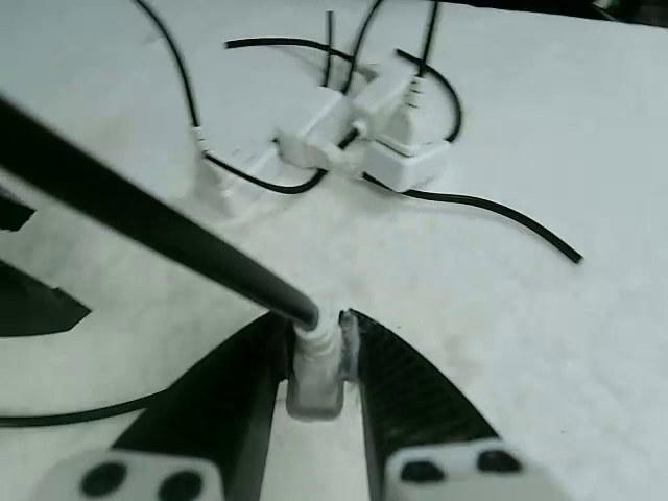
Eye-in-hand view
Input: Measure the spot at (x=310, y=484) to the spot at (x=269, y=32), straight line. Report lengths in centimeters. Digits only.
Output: 36
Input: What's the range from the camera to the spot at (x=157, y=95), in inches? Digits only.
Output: 14
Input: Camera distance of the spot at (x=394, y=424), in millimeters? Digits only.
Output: 90
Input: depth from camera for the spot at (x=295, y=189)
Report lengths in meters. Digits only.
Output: 0.29
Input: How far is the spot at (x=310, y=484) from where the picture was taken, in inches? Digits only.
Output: 8
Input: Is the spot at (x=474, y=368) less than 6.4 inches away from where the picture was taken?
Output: no
